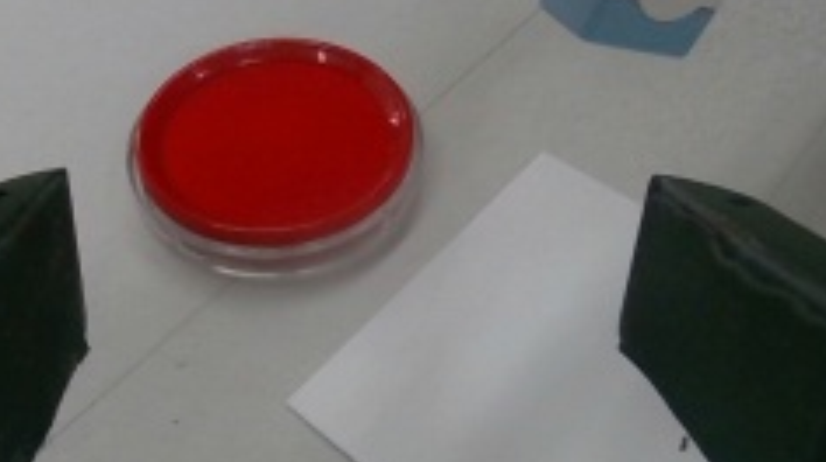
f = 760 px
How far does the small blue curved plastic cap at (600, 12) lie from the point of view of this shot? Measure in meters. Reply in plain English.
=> The distance between the lens and the small blue curved plastic cap at (600, 12) is 0.106 m.
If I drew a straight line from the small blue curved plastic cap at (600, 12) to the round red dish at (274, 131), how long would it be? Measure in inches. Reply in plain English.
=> Taking depth into account, the small blue curved plastic cap at (600, 12) and the round red dish at (274, 131) are 4.6 in apart.
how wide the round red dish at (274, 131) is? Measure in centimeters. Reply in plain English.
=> In reality, the round red dish at (274, 131) is 7.6 cm wide.
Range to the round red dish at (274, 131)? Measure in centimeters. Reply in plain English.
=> The distance between the lens and the round red dish at (274, 131) is 21.0 cm.
